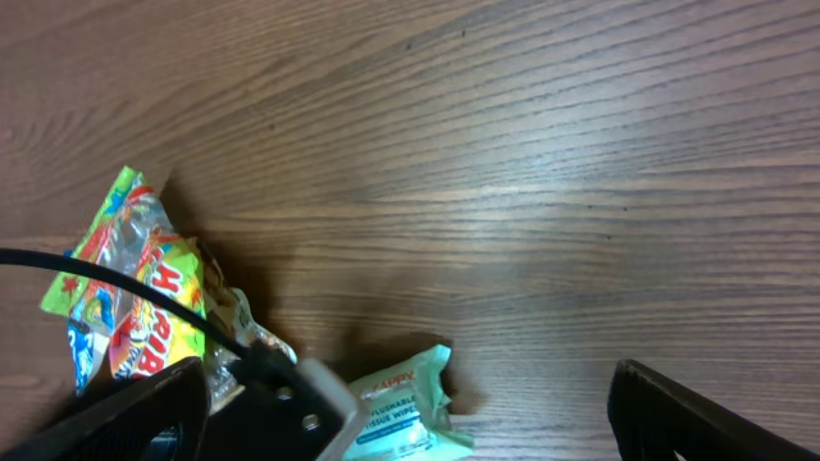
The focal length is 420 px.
how far to strafe and how far to raise or lower to aim at the mint-green packet
1. right: 0.00 m and up: 0.17 m
2. right: 0.00 m and down: 0.17 m
Answer: 2. right: 0.00 m and down: 0.17 m
Distance the end effector must still advance to draw even with the mint-green packet?
1. 0.58 m
2. 0.26 m
3. 0.12 m
Answer: 3. 0.12 m
